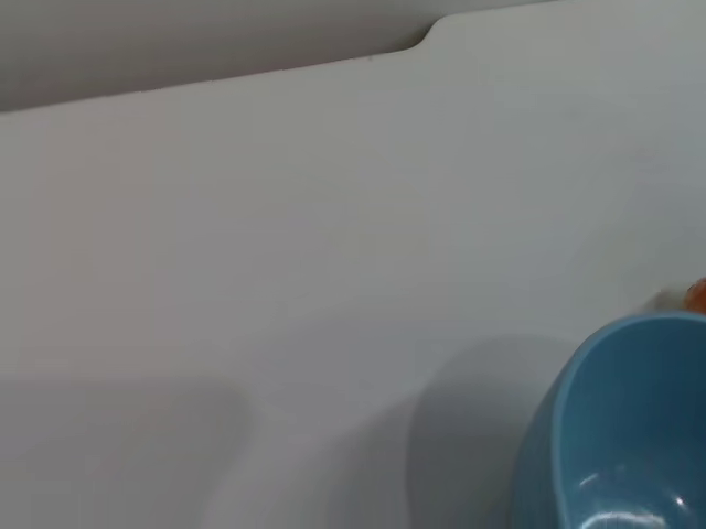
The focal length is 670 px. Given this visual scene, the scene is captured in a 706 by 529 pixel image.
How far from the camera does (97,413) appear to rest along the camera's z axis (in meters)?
0.227

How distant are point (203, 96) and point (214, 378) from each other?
0.154 m

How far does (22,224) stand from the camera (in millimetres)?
261

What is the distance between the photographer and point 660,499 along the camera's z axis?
246 millimetres

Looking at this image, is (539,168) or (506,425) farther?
(539,168)

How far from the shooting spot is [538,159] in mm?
386

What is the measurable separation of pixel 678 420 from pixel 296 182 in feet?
0.614

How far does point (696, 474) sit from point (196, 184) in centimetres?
22.9

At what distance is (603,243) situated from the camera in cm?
36.0

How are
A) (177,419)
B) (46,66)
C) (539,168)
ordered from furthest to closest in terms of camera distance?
(539,168), (46,66), (177,419)

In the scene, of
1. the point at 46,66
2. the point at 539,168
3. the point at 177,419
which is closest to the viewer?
the point at 177,419

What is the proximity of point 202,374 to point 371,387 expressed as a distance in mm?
66

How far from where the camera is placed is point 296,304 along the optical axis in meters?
0.278

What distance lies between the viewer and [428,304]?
0.981 ft

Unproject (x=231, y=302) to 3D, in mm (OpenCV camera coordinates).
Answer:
(-46, 14, 269)

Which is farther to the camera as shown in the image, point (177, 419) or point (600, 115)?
point (600, 115)

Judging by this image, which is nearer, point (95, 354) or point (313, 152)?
point (95, 354)

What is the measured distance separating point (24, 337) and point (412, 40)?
1.013ft

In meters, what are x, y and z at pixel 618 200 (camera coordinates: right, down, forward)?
(0.155, -0.038, 0.385)

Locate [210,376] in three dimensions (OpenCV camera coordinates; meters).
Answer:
(-0.050, 0.040, 0.248)

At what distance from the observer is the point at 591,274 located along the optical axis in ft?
1.123

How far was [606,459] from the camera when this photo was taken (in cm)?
24.6

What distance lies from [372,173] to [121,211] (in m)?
0.124
